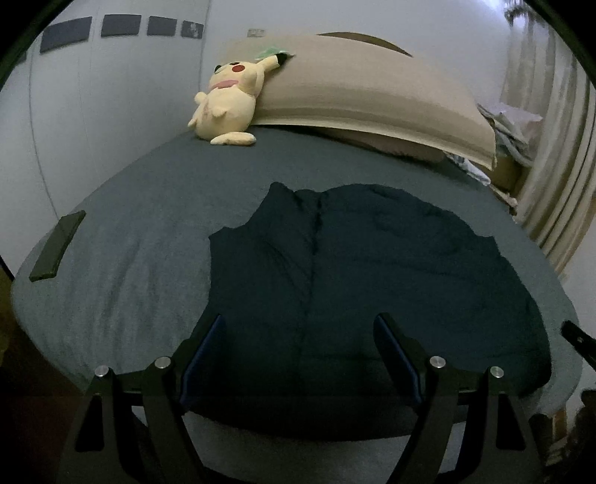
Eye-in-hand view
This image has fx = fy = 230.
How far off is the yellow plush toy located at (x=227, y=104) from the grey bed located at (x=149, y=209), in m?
Roughly 0.389 m in a straight line.
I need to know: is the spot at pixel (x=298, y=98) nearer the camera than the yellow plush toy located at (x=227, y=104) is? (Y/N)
N
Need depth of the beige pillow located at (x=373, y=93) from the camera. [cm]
It's roughly 57.0 cm from the lens.
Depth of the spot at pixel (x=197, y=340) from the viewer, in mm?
I'd say 89 mm.
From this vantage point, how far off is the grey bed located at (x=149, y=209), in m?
It's about 0.280 m away.
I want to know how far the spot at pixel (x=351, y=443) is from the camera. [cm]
It's 12.6 cm away.
